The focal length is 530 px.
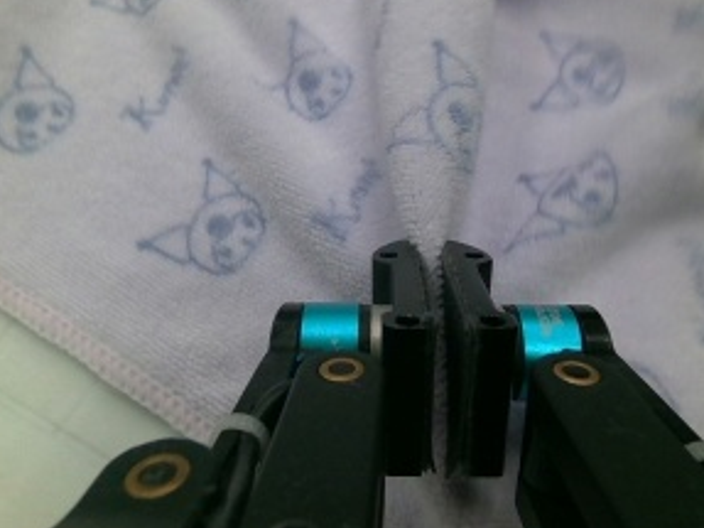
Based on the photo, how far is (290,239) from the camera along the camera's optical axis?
0.12m

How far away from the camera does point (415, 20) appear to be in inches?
5.65

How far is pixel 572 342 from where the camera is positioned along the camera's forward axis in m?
0.08

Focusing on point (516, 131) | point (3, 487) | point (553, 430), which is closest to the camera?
point (553, 430)

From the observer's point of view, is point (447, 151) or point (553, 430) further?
point (447, 151)

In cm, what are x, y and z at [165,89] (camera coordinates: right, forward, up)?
(-4.8, 13.9, 4.5)

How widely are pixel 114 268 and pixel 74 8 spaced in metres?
0.09

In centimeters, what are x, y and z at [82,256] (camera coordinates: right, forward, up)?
(-5.4, 11.0, 0.2)

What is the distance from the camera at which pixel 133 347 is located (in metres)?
0.10

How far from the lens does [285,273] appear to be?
117 millimetres

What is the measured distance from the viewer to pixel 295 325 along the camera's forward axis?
0.281 feet

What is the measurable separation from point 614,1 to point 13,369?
0.644ft

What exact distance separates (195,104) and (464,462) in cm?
10.6

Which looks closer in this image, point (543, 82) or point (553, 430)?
point (553, 430)

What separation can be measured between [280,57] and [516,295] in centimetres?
9.1

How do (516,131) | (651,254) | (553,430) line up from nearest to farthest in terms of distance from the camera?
(553,430) < (651,254) < (516,131)

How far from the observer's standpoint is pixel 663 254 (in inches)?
5.24

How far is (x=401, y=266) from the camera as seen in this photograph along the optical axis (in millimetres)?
97

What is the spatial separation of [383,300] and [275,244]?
0.03 m

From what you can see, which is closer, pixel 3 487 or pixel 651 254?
pixel 3 487

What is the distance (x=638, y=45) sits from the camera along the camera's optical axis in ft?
0.54

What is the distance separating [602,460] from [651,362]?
0.227 feet

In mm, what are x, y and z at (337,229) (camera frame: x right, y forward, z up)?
(-3, 119, 8)
